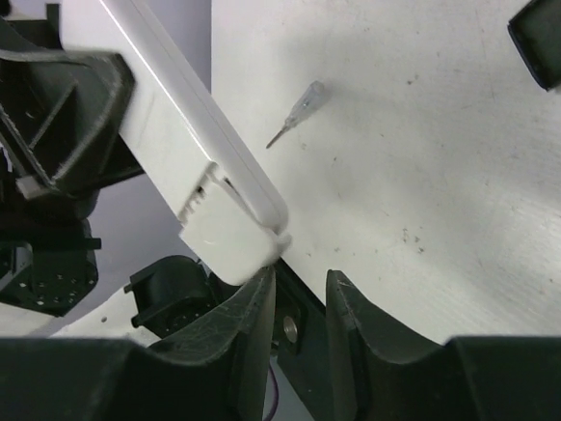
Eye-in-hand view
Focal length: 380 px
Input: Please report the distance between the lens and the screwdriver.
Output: About 320 mm
